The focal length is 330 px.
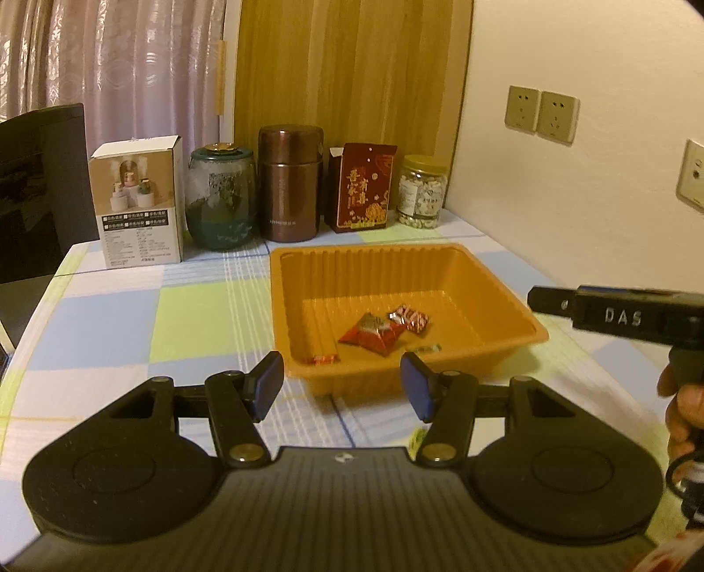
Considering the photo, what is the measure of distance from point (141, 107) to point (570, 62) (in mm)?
1413

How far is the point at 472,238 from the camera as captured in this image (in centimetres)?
64.3

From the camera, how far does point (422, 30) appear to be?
1.724 feet

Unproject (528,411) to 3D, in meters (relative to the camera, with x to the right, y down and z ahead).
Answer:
(0.047, 0.034, 0.070)

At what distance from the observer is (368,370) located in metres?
0.24

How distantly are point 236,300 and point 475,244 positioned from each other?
462 mm

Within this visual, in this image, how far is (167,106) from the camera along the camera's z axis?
1.04 m

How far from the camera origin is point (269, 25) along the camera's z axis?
43.1 cm

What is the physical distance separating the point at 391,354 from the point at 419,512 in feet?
1.01

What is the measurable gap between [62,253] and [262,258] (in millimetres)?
492

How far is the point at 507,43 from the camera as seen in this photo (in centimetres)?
48.7

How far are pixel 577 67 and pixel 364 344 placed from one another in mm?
576

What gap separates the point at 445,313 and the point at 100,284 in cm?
49.7

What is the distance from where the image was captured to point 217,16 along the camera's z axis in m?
0.91

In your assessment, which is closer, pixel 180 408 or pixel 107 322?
pixel 180 408

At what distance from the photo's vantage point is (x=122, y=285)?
399 millimetres

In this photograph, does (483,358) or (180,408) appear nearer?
(180,408)

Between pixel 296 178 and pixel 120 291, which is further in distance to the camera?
pixel 296 178

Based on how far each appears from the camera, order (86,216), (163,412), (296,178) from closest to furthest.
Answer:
(163,412) < (296,178) < (86,216)

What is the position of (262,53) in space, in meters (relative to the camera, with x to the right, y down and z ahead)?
(-0.140, -0.388, 0.457)

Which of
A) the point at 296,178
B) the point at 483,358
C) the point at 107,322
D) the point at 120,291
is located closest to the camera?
the point at 483,358

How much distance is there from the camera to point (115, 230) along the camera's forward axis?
0.40 m

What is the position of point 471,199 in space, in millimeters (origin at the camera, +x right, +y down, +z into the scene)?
(293, -182, 700)
